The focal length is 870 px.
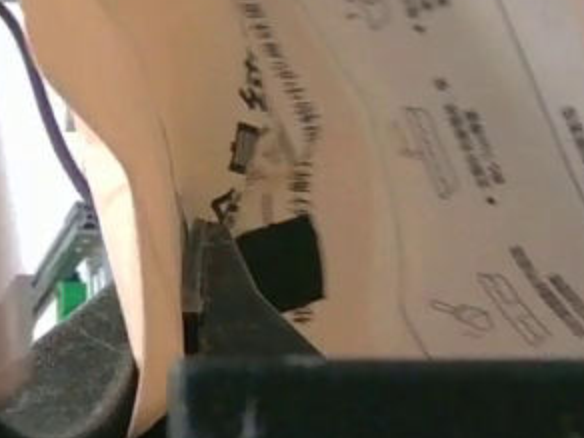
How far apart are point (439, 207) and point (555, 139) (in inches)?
1.43

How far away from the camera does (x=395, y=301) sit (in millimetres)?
165

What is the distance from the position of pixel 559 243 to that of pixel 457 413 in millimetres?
161

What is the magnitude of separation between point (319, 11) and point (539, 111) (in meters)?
0.055

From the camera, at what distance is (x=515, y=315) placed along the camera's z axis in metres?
0.175

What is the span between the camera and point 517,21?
0.203 m

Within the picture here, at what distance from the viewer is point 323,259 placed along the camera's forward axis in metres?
0.158

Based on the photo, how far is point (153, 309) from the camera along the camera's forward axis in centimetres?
9.6

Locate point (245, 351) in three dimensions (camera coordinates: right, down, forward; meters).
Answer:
(-0.005, 0.013, 0.087)

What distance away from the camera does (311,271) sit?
15.5 centimetres

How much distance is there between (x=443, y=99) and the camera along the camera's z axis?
0.627 ft

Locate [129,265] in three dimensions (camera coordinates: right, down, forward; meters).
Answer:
(-0.020, 0.005, 0.105)

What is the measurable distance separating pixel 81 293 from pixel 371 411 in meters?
0.974

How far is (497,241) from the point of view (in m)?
0.182

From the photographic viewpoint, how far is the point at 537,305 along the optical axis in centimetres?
17.8

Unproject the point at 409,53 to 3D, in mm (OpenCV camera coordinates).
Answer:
(26, -37, 192)
